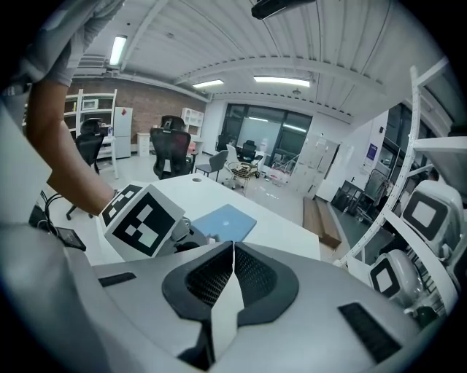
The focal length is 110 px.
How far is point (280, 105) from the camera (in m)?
3.108
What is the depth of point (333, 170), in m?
2.454
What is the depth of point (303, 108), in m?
2.740
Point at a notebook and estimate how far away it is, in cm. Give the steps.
Position in the image: (226, 223)
Edge pixels: (204, 215), (248, 233)
Size in pixels = √((248 − 204)² + (233 − 215)²) = 48 px
True size ≈ 16.7 cm
Depth = focal length × true size / size in pixels = 110 × 16.7 / 48 = 38.3 cm
